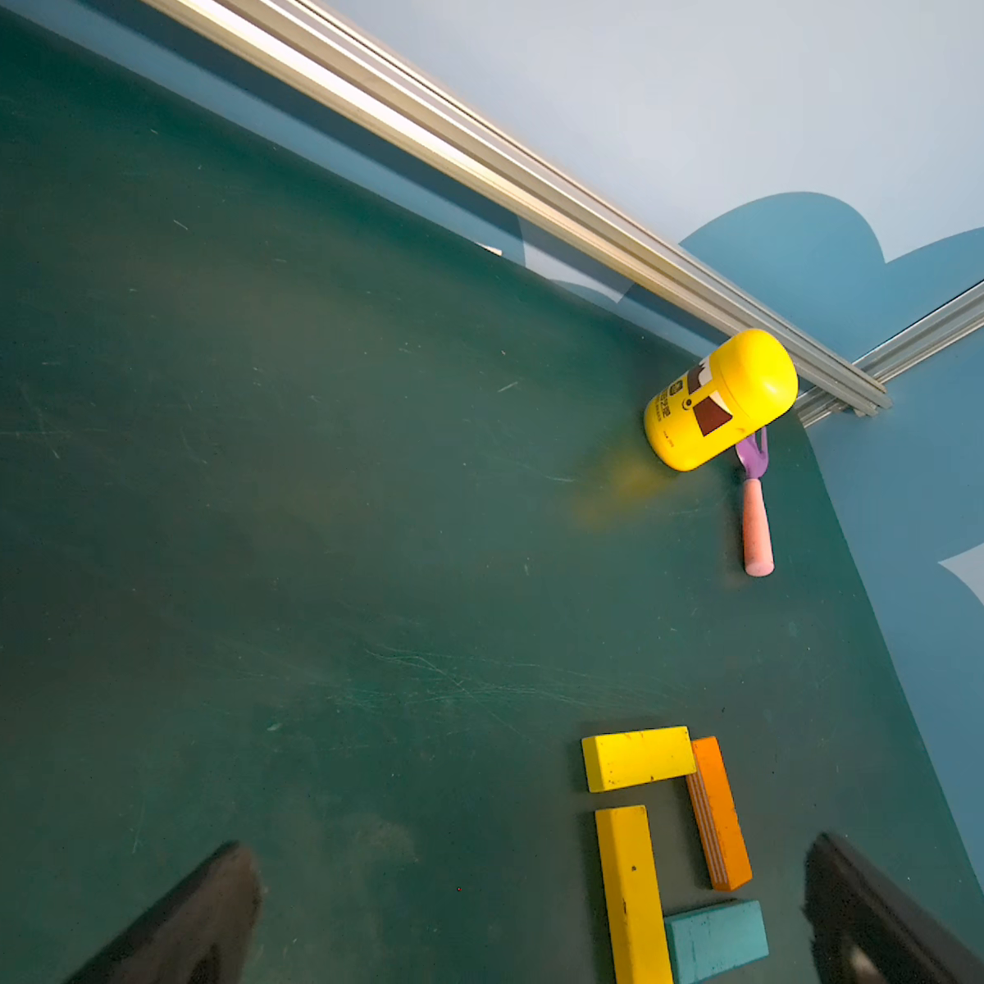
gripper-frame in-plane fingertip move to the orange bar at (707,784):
115 mm to the right, then 217 mm down
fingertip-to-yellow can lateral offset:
155 mm to the right
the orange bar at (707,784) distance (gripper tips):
308 mm
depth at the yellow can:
421 mm
